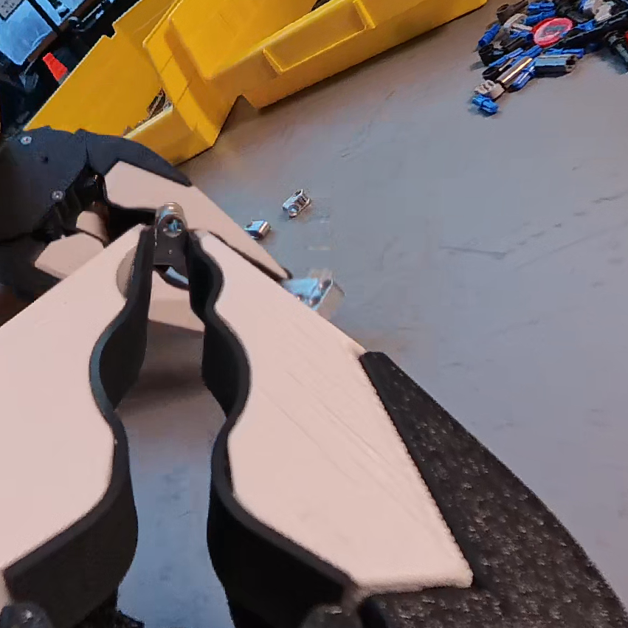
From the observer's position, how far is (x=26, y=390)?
0.266ft

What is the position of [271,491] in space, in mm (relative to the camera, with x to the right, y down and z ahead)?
(-6, 22, 75)

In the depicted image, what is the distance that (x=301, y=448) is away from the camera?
8.2cm

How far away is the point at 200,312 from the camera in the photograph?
0.12 metres

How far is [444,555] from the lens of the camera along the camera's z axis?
0.07 metres

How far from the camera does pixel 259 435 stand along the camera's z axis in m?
0.08

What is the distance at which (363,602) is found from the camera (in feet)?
0.22

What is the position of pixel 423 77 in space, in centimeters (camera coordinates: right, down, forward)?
(5.6, -13.8, 36.6)

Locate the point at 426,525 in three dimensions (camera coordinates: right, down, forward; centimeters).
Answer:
(1.2, 2.5, 7.5)

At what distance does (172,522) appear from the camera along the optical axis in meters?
0.23

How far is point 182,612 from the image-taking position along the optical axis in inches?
7.95

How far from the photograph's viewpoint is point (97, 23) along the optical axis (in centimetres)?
242.7
